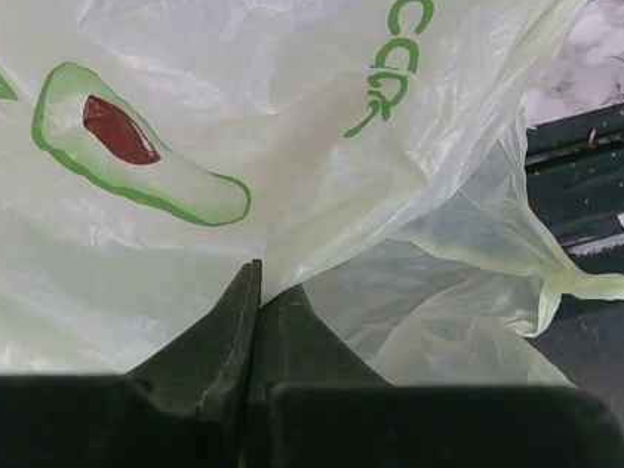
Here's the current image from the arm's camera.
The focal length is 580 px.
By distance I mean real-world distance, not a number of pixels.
A straight line from the spot at pixel (14, 301) to the spot at pixel (46, 317) would be 1.7cm long.
The z-distance from the camera to the spot at pixel (187, 345) is 9.1cm.
The photo places the spot at pixel (46, 317) at a depth of 26.8cm.
